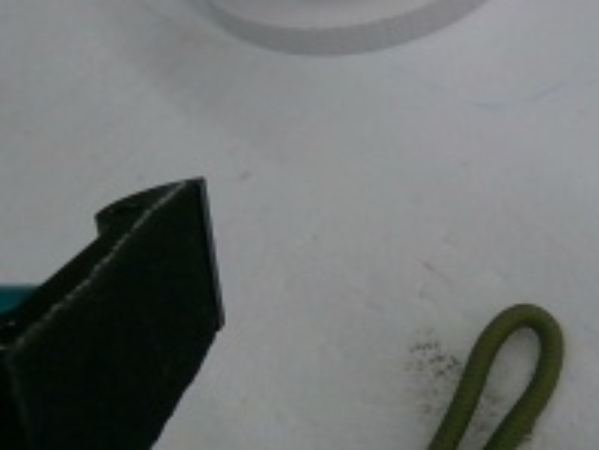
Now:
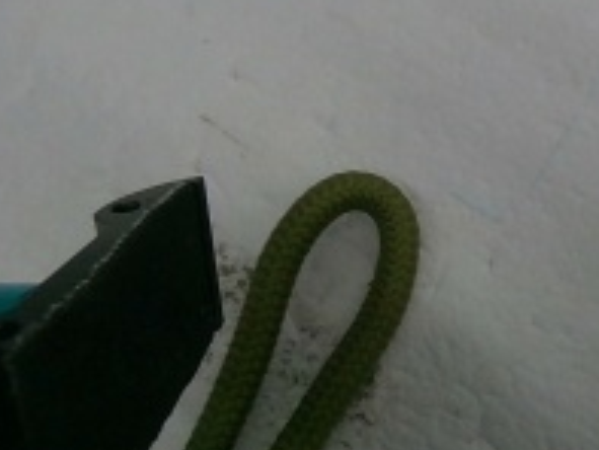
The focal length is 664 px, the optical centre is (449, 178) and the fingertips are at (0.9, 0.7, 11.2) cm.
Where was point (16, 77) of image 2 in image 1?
[305, 228]
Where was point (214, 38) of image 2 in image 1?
[432, 217]
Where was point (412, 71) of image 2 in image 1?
[556, 249]
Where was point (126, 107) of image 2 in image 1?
[375, 254]
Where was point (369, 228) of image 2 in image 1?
[533, 339]
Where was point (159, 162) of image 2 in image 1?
[397, 289]
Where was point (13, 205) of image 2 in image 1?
[302, 306]
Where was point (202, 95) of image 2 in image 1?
[424, 251]
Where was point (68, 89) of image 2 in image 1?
[338, 239]
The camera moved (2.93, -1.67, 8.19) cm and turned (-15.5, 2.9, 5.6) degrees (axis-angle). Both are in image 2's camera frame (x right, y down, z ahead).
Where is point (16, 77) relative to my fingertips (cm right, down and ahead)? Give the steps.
In image 1: (305, 228)
Lens distortion: small
With the camera's turn undone = (305, 228) rotated by (15.5, -2.9, -5.6) degrees = (264, 62)
Disparity in x = 264 - 16 = 248 px
Pixels from centre = 264 - 449 = -185 px
Depth = (focal length * move right - pixels from centre * move ahead) / disparity = (664 * 2.93 - (-185) * 8.19) / 248 = (1945.52 - (-1515.15)) / 248 = 3460.67 / 248 = 14.0 cm
Right of the camera = (x - centre x) * depth / focal length = (16 - 449) * 14.0 / 664 = -9.1 cm
Down from the camera = (y - centre y) * depth / focal length = (77 - 178) * 14.0 / 664 = -2.1 cm
Offset = (right, down, depth) - fingertips = (-9.1, -2.1, 14.0) - (0.9, 0.7, 11.2) = (-10.0, -2.8, 2.8) cm
Is that point where the fingertips would close? no
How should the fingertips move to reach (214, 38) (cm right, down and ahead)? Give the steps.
In image 1: (432, 217)
Lens distortion: small
With the camera's turn undone = (432, 217) rotated by (15.5, -2.9, -5.6) degrees = (392, 39)
Disparity in x = 392 - 214 = 178 px
Pixels from centre = 392 - 449 = -57 px
Depth = (focal length * move right - pixels from centre * move ahead) / disparity = (664 * 2.93 - (-57) * 8.19) / 178 = (1945.52 - (-466.83)) / 178 = 2412.35 / 178 = 13.6 cm
Right of the camera = (x - centre x) * depth / focal length = (214 - 449) * 13.6 / 664 = -4.8 cm
Down from the camera = (y - centre y) * depth / focal length = (38 - 178) * 13.6 / 664 = -2.9 cm
Offset = (right, down, depth) - fingertips = (-4.8, -2.9, 13.6) - (0.9, 0.7, 11.2) = (-5.7, -3.6, 2.4) cm
Is that point where the fingertips would close? no
